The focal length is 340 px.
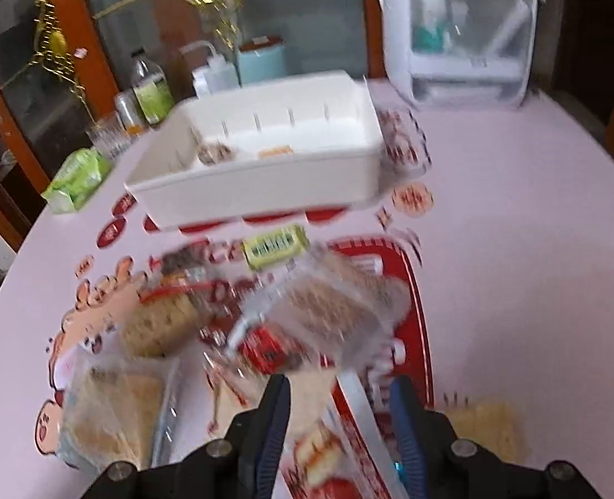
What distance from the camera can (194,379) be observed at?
0.29 meters

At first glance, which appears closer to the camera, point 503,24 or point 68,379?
point 68,379

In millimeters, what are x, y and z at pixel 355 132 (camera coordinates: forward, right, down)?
(520, 74, -189)

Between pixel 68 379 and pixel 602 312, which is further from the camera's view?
pixel 68 379

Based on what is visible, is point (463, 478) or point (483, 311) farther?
point (483, 311)

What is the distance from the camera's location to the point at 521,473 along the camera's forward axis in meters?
0.05

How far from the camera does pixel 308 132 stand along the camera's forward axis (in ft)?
1.78

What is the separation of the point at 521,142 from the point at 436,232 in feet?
0.94

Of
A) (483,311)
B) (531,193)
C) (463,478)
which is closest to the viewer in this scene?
(463,478)

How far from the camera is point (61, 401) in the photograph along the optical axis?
0.957 ft

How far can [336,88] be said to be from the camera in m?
0.51

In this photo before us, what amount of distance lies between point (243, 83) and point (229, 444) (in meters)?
0.68

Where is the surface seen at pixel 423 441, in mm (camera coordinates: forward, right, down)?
(70, 28, 47)

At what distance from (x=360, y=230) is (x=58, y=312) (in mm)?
429

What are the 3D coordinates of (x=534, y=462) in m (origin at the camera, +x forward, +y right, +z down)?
(0.186, 0.180, 0.165)

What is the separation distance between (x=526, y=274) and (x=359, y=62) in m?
0.60

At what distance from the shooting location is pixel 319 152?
34.0cm

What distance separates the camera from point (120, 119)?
661mm

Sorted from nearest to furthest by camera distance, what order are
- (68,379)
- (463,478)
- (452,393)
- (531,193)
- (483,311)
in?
(463,478), (452,393), (483,311), (68,379), (531,193)

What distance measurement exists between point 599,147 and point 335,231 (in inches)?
21.73

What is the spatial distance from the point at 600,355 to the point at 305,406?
0.952 ft

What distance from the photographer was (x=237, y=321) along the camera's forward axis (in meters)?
0.31

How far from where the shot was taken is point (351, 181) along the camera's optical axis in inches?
14.62
